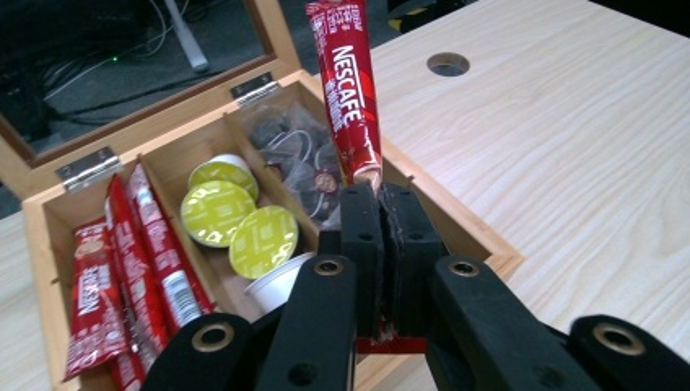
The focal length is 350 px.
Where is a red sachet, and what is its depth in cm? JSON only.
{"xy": [96, 338], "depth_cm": 16.5}
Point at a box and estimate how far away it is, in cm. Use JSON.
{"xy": [173, 134], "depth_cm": 26.8}
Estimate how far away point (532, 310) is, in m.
0.243
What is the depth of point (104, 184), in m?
0.253
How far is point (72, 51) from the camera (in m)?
1.614
